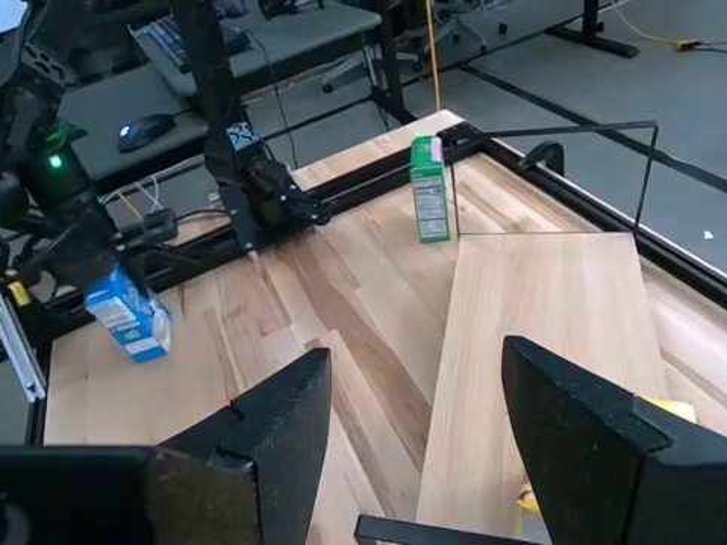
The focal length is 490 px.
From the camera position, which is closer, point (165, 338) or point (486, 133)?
point (165, 338)

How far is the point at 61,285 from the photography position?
0.537m

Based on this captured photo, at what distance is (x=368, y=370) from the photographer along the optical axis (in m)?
0.551

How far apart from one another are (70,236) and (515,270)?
1.558 ft

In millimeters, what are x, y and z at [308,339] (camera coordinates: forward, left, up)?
(606, 68, -83)

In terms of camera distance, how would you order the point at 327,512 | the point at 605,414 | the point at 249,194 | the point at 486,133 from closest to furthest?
1. the point at 605,414
2. the point at 327,512
3. the point at 249,194
4. the point at 486,133

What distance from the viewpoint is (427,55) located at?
11.285 ft

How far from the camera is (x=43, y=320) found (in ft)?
2.285

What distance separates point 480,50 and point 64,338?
345.3 centimetres

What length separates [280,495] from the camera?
6.9cm

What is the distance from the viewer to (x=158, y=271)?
2.431 feet

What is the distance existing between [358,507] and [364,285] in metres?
0.291

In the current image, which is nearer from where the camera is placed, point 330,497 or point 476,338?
point 330,497

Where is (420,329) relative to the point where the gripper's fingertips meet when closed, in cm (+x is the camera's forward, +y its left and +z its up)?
(47.1, -5.5, -4.8)

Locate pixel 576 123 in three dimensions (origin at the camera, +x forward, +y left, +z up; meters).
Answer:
(2.581, -1.131, 0.792)

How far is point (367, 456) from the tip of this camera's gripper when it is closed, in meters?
0.400

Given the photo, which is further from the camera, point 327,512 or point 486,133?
point 486,133

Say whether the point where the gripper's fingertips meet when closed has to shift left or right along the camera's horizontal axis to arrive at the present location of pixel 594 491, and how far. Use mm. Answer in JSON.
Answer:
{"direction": "right", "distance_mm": 20}

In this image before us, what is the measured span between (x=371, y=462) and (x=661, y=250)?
1.349 ft

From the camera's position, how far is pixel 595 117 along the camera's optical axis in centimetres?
257.9

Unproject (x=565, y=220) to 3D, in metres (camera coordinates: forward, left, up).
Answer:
(0.663, -0.276, 0.071)

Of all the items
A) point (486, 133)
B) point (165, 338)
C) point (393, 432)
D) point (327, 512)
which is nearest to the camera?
point (327, 512)

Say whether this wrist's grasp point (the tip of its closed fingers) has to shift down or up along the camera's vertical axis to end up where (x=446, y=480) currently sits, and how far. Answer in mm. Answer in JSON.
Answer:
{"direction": "down", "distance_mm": 151}

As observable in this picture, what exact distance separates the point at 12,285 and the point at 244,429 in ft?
1.980

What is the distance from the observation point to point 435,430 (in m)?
0.431

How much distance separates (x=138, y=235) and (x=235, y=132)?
197mm

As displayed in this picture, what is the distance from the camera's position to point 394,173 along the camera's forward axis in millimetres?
819
